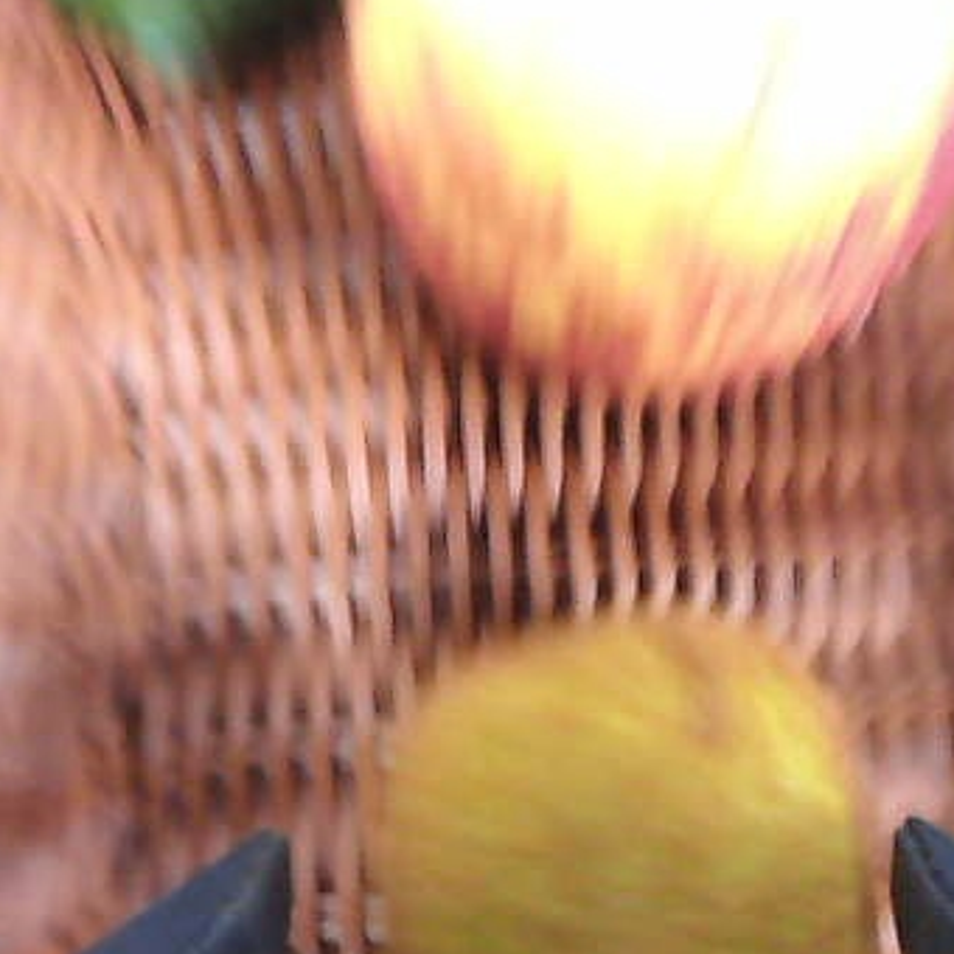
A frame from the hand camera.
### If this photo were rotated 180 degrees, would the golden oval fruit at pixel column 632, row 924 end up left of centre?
yes

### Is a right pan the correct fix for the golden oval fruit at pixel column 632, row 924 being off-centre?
yes

